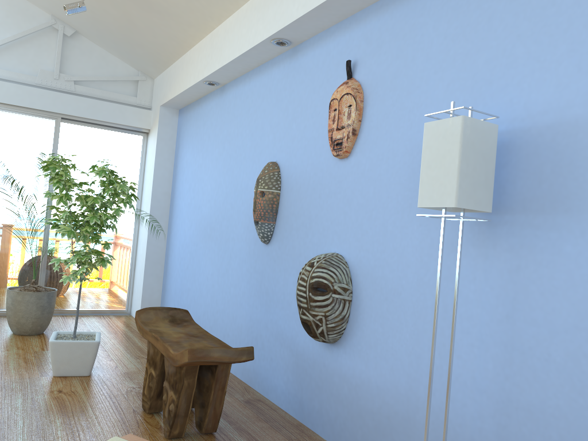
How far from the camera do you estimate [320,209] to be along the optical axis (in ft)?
9.18

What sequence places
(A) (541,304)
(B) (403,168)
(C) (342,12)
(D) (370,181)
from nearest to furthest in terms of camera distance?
(A) (541,304), (B) (403,168), (D) (370,181), (C) (342,12)

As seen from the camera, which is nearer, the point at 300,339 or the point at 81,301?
the point at 300,339

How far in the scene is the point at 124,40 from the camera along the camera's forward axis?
487 centimetres

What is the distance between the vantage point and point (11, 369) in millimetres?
3247

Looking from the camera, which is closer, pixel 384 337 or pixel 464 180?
pixel 464 180

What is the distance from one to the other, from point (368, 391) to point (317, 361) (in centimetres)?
43

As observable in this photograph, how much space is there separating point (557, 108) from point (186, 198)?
3.70 metres

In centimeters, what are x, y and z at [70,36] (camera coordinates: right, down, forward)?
(-225, -185, 513)

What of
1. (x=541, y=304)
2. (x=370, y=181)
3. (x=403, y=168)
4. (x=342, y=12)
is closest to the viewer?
(x=541, y=304)

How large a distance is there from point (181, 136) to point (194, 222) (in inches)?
42.0

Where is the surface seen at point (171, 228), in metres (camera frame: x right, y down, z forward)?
(-1.23, 0.08, 5.14)

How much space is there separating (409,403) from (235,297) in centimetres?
181

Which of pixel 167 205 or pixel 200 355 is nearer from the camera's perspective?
pixel 200 355

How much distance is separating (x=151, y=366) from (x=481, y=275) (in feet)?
5.83

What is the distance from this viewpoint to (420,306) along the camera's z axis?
208 centimetres

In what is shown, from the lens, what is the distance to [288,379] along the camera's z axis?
292cm

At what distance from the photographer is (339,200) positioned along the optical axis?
265cm

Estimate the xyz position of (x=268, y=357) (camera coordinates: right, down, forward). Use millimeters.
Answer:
(-158, 849, 3155)

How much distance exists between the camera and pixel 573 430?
1.50 m

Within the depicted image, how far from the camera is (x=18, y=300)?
13.4ft

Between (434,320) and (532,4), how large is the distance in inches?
44.7

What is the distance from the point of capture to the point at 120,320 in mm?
5110
